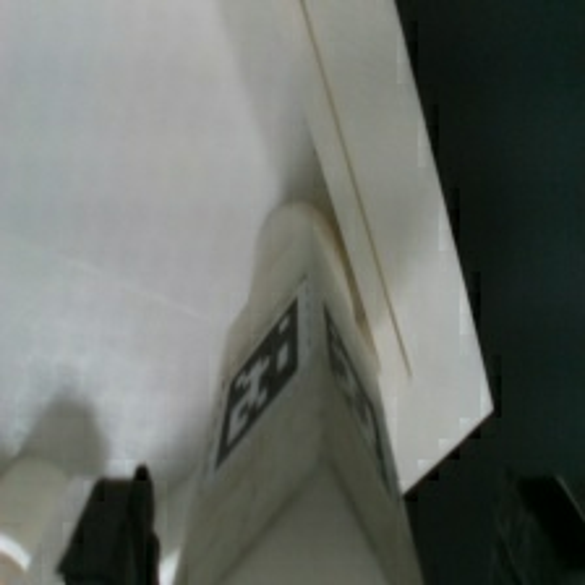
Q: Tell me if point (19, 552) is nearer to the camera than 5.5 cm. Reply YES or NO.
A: NO.
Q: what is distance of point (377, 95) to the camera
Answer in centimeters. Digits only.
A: 11.1
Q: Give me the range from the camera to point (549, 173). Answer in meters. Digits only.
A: 0.147
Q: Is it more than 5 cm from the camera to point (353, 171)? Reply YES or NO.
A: YES.
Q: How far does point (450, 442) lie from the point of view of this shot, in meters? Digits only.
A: 0.135
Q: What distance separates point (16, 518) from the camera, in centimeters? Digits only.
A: 14.1
